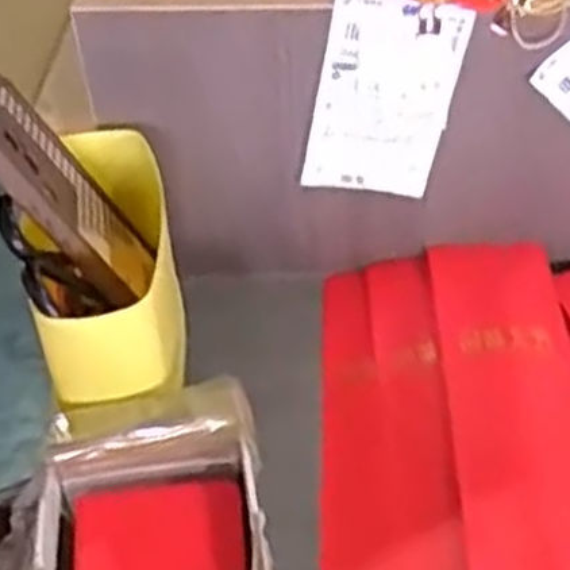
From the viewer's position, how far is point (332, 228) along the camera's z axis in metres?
0.633

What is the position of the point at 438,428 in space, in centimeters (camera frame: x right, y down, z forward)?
(8.3, 7.7, 54.5)

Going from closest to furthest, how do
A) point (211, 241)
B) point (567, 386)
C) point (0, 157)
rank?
point (0, 157) < point (567, 386) < point (211, 241)

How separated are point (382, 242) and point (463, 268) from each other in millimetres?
57

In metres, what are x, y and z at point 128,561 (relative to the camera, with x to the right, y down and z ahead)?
(-0.072, 0.128, 0.485)

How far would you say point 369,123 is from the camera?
1.892ft

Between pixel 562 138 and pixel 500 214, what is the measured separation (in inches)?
2.58

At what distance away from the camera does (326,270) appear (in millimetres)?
656

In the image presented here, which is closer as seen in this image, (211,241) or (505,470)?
(505,470)

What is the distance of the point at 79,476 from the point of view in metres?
0.508

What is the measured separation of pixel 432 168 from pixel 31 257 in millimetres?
241

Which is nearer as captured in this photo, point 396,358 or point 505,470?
point 505,470

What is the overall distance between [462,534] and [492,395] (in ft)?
0.290

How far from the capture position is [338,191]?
2.008 feet

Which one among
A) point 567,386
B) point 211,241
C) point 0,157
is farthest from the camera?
point 211,241

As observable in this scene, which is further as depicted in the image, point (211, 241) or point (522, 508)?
point (211, 241)

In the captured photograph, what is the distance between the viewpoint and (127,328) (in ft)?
1.616

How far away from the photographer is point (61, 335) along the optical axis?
48.5 cm

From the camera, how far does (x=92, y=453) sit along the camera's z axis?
0.505 metres

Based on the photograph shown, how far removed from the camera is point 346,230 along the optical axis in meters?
0.634

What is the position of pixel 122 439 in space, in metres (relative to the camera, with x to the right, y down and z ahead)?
(-0.079, 0.075, 0.505)

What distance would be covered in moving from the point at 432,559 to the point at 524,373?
0.408ft

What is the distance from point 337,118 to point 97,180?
146 millimetres
